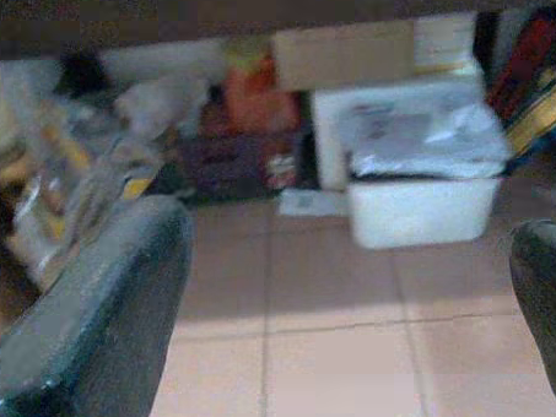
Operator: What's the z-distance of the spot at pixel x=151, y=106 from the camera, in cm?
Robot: about 115.6 cm
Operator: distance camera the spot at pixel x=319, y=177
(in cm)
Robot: about 124.0 cm
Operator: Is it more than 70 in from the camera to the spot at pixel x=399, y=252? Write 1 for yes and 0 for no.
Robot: 0
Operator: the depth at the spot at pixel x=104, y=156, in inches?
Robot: about 41.8 in
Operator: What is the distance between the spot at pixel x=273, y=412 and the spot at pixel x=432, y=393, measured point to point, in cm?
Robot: about 27.7 cm
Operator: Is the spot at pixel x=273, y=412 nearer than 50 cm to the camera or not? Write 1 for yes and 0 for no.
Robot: 0
